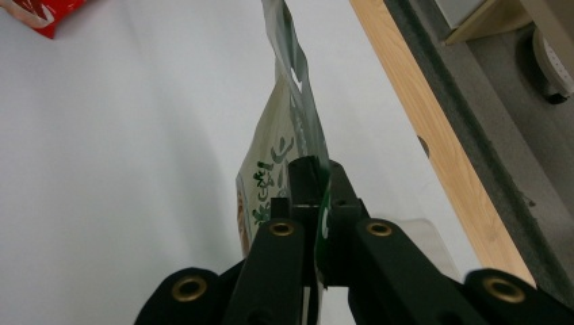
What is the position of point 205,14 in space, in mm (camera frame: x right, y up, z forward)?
(-105, 192, 379)

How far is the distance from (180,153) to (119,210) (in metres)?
0.08

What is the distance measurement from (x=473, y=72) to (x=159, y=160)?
1545 mm

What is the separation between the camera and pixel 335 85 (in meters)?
0.40

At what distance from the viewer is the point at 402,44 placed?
0.48 metres

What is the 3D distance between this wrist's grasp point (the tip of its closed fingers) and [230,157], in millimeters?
227

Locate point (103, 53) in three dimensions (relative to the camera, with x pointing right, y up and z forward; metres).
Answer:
(-0.205, 0.122, 0.328)

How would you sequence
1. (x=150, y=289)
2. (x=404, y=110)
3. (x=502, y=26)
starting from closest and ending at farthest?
(x=150, y=289), (x=404, y=110), (x=502, y=26)

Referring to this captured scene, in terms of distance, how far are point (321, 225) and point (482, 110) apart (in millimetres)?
1546

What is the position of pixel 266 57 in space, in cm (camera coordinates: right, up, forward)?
(-2.7, 13.6, 38.4)

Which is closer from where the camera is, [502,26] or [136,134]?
[136,134]

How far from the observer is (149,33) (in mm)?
350

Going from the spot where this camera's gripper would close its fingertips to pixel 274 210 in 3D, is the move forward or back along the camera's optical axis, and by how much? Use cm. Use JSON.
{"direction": "back", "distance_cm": 2.3}

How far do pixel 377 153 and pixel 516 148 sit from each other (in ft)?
4.27

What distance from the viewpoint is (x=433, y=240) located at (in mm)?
264

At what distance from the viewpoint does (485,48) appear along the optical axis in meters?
1.47

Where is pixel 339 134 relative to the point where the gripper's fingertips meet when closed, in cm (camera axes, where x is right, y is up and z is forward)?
(5.8, 4.1, 26.0)

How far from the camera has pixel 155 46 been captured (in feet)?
1.14

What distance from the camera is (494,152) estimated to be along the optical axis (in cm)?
126.5

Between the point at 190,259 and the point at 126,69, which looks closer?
the point at 190,259

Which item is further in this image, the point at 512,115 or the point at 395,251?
the point at 512,115

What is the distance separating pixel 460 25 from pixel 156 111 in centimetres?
146.3

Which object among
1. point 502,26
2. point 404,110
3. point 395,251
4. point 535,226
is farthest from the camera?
point 502,26

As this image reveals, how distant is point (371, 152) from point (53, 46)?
38.3 centimetres

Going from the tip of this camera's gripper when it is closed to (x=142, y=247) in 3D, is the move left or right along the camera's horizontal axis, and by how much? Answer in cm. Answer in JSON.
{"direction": "left", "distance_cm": 14.5}

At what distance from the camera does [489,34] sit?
1.49 metres

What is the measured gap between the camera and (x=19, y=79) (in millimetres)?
297
